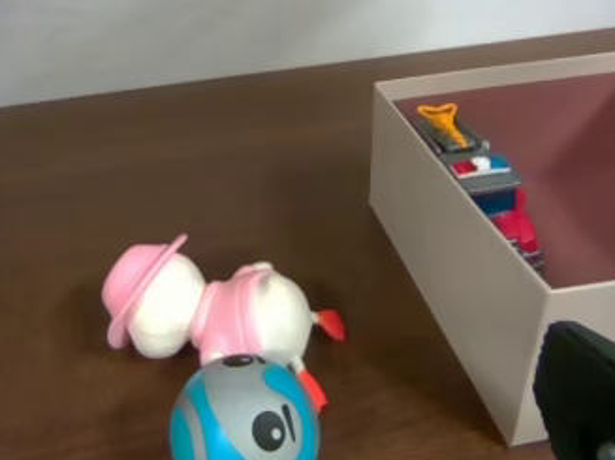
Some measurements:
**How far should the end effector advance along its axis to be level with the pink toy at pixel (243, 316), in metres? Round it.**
0.15 m

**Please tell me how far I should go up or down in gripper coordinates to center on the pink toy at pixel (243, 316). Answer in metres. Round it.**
0.13 m down

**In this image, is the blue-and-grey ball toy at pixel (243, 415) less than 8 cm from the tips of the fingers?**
no

